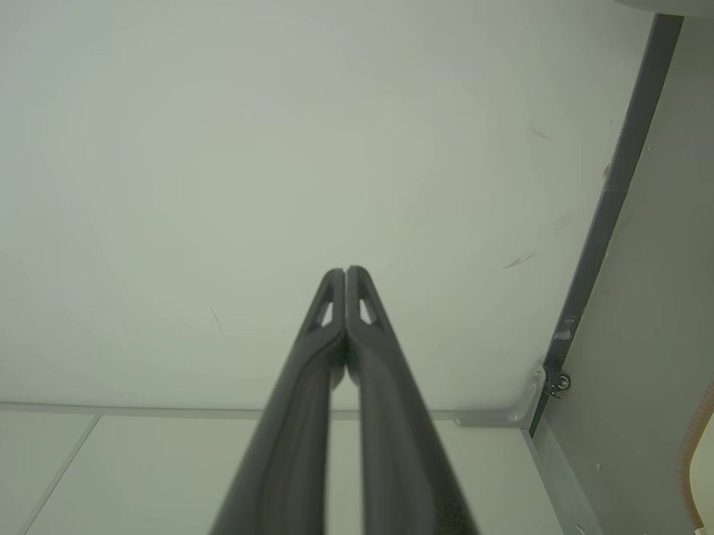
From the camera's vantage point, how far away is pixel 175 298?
0.836 meters

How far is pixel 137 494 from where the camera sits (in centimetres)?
81.0

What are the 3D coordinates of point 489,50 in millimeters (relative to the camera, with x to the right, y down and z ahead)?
(212, -351, 607)

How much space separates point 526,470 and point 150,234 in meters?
1.047

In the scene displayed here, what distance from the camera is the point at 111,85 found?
597 mm

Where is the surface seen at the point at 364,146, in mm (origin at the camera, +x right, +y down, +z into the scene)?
(13, -222, 681)

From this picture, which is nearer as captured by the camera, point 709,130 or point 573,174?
point 709,130

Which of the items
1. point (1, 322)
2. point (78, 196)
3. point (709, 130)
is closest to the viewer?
point (709, 130)

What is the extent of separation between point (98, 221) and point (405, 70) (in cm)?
67.4

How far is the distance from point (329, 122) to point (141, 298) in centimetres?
59.6

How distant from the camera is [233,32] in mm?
571

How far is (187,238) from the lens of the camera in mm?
759

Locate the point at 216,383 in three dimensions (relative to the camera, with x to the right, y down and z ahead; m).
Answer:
(-0.386, 0.319, 0.988)

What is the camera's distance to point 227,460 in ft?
2.970

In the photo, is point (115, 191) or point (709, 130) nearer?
point (709, 130)

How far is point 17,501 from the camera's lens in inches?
30.00

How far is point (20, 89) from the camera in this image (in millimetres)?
588

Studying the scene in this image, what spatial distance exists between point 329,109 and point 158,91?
0.978 ft

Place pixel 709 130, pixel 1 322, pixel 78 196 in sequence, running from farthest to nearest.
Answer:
pixel 1 322, pixel 78 196, pixel 709 130

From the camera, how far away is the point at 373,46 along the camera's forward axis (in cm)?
59.5

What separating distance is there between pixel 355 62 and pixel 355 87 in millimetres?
37

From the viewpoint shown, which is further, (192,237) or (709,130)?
(192,237)

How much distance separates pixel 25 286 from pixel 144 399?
1.436 feet
